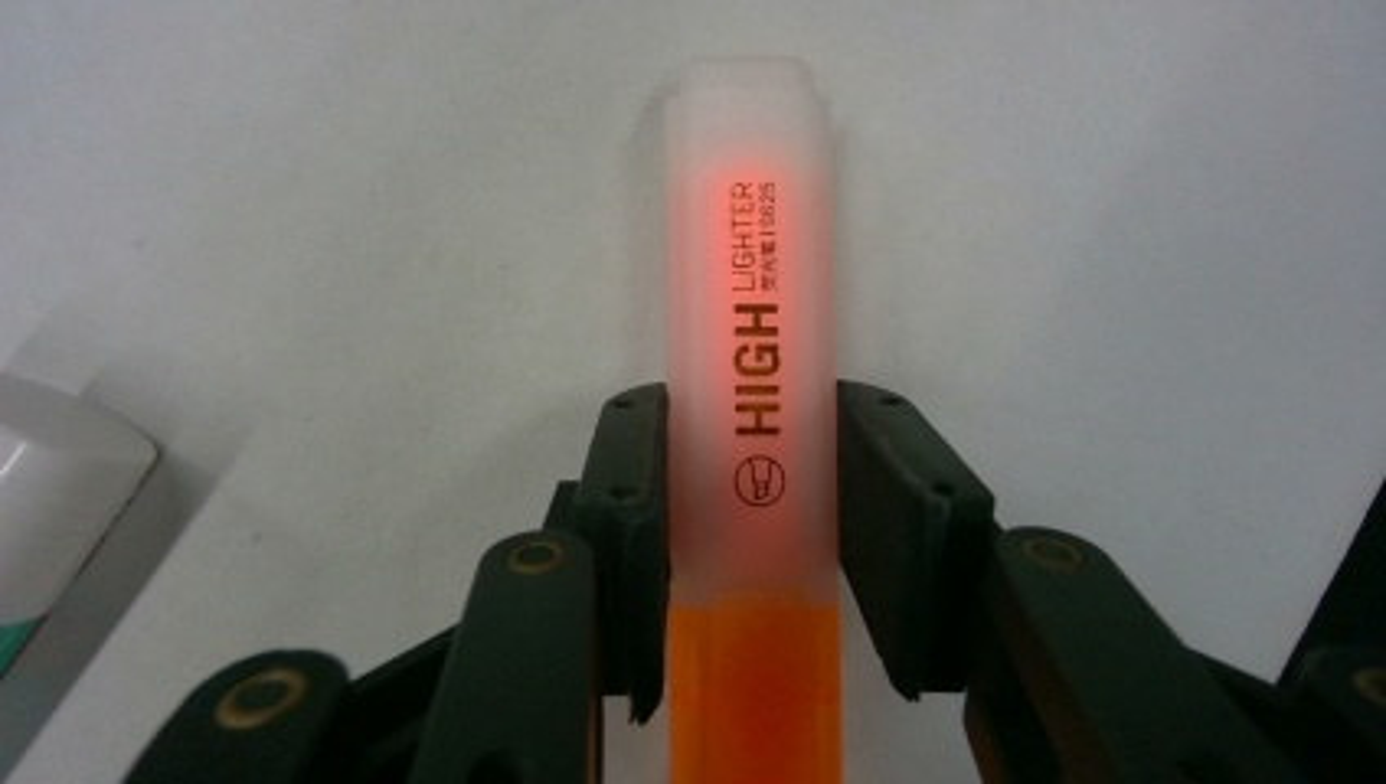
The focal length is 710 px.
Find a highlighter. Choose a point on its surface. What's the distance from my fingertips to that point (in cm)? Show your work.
Where the fingertips would meet: pixel (753, 439), depth ≈ 11.4 cm
Highlighter: pixel (746, 142), depth ≈ 8.6 cm
Forward = object depth - fingertip depth = 8.6 - 11.4 = -2.8 cm
Right of the fingertips ≈ -0.3 cm
Down from the fingertips ≈ -3.8 cm
Straight-line distance = sqrt(forward^2 + right^2 + down^2) = sqrt((-2.8)^2 + (-0.3)^2 + (-3.8)^2) = 4.7 cm
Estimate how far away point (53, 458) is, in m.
0.091
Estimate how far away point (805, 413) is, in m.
0.085
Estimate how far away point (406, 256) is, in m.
0.116
